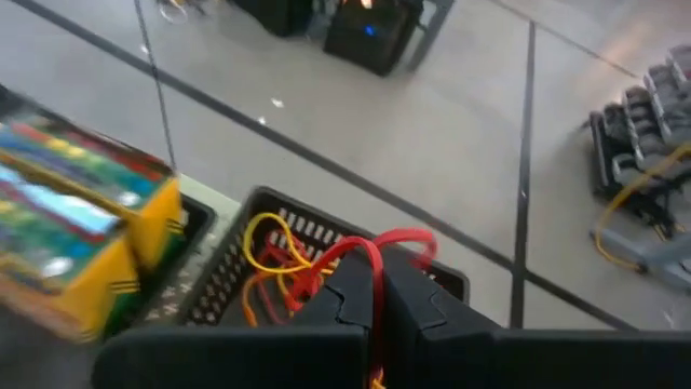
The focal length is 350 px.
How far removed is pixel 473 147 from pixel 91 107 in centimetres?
197.0

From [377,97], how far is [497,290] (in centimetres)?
125.6

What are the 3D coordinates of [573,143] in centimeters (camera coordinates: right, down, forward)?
(167.3, -38.3, 250.3)

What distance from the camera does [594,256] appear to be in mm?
1844

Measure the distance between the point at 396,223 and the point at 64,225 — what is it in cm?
150.5

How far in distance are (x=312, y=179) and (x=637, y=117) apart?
210.6cm

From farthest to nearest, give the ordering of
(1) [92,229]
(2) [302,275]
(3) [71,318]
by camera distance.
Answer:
(2) [302,275]
(3) [71,318]
(1) [92,229]

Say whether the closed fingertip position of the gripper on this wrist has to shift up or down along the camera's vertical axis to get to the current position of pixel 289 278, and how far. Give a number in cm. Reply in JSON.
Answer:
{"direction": "down", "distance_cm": 3.9}

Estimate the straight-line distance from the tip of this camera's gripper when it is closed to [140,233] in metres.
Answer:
0.109

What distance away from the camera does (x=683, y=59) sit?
209.0cm

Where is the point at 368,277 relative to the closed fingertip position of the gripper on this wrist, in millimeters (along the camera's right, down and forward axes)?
(-5, 0, -30)

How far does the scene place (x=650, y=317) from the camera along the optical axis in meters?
1.705

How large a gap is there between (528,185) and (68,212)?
2258 mm

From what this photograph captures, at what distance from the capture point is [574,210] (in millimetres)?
2033

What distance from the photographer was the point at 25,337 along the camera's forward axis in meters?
0.184

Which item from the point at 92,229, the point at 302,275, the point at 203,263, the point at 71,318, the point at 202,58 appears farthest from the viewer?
the point at 202,58

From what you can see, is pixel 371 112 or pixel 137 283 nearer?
pixel 137 283

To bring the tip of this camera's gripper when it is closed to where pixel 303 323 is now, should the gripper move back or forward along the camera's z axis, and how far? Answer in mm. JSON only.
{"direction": "back", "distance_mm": 51}

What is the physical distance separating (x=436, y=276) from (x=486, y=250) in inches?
61.32

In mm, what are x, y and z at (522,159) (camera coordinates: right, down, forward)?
(1126, -231, 2182)

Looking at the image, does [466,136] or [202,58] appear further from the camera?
[466,136]

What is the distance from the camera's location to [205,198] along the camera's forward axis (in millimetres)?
268

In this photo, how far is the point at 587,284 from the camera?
1.709 metres

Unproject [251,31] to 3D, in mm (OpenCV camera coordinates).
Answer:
(-563, -1006, 2125)

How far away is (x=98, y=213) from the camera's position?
0.131 meters

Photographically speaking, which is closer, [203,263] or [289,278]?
[203,263]

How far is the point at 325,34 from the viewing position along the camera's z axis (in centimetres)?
230.2
